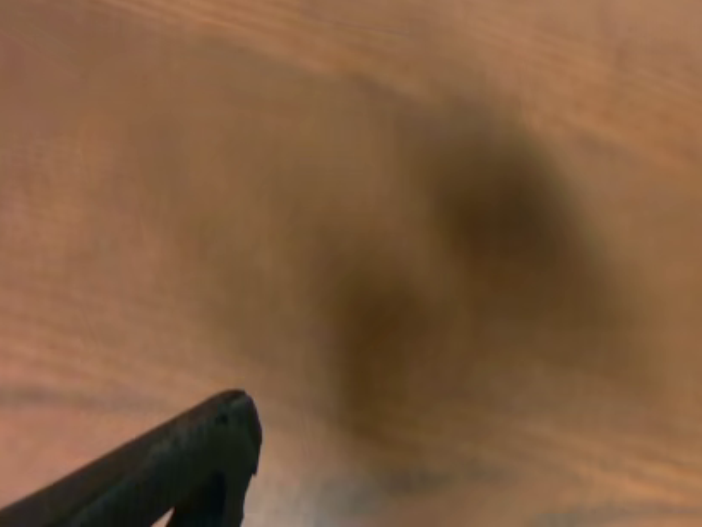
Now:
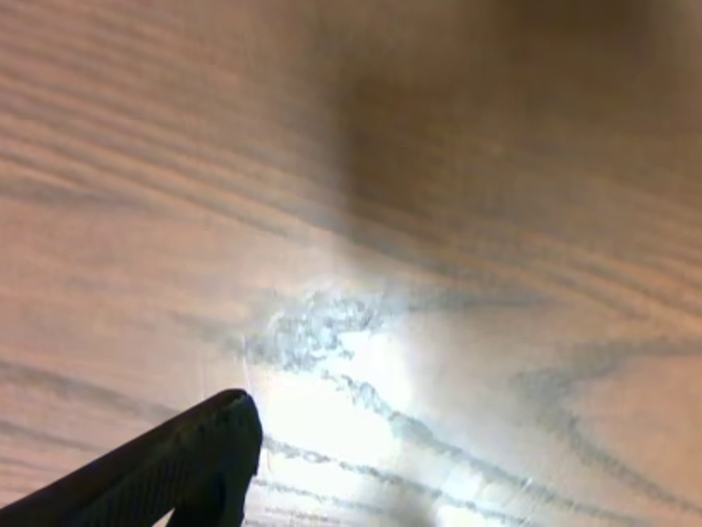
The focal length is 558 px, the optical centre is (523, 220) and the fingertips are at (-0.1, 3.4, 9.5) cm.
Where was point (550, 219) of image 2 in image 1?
[503, 398]
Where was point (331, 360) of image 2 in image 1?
out of view
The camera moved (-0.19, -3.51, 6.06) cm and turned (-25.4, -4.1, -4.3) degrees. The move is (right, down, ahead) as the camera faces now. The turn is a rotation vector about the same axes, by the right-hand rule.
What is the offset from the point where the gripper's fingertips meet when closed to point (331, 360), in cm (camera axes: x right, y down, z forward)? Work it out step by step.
Same point in image 1: out of view, so can't triangulate
Depth by eye ≈ 20.2 cm
Right of the camera = (x − centre x) × depth / focal length = (331 − 523) × 20.2 / 558 = -7.0 cm
Down from the camera = (y − centre y) × depth / focal length = (360 − 220) × 20.2 / 558 = 5.1 cm
Offset = (right, down, depth) − fingertips = (-7.0, 5.1, 20.2) − (-0.1, 3.4, 9.5) = (-6.9, 1.7, 10.7) cm
Between the fingers? no
